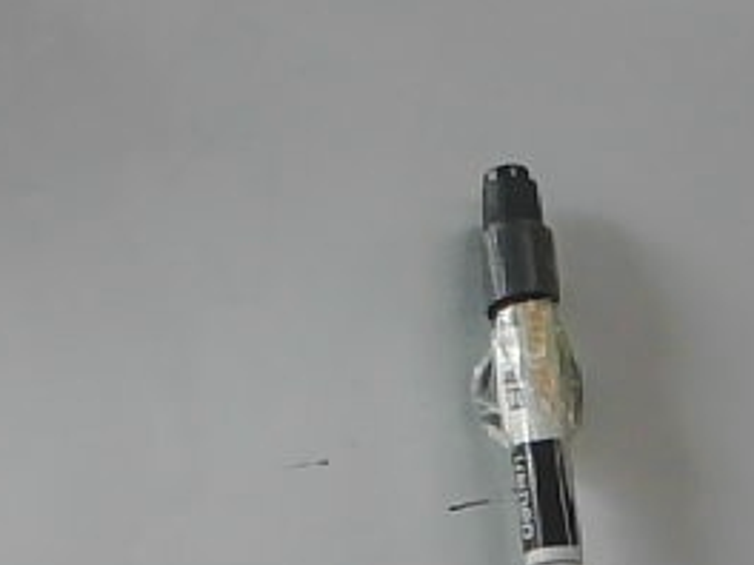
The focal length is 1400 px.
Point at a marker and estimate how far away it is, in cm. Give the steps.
Location: (535, 366)
Endpoints: (502, 420), (579, 414)
Apparent size = sqrt((579 - 502)^2 + (420 - 414)^2) = 77 px
Physical size: about 2.0 cm
Depth = focal length * physical size / apparent size = 1400 * 2.0 / 77 = 36.4 cm
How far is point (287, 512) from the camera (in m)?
0.39
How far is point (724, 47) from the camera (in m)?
0.41
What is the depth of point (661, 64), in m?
0.41
